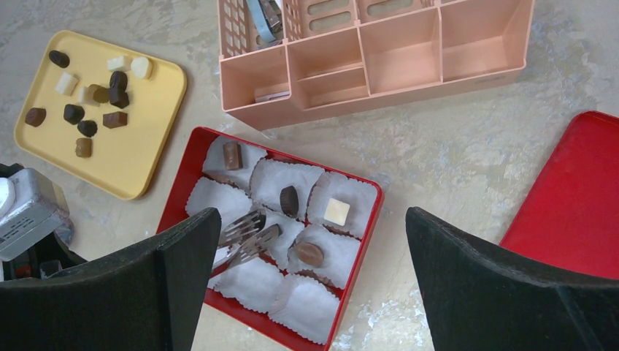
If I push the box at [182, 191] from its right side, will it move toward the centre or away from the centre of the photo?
Away from the centre

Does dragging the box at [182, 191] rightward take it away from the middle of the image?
No

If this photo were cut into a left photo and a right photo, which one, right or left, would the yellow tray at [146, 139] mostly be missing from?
Right

